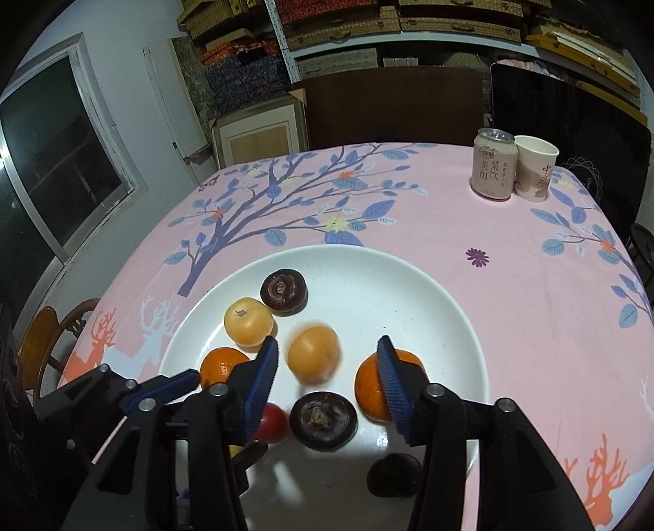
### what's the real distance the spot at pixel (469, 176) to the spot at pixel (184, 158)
approx. 1471 mm

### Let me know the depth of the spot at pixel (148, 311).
approx. 283 mm

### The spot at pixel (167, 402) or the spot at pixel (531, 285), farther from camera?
the spot at pixel (531, 285)

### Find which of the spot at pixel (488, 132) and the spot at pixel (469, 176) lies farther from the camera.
the spot at pixel (469, 176)

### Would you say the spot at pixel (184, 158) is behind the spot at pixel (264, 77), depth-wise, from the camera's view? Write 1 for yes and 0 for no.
1

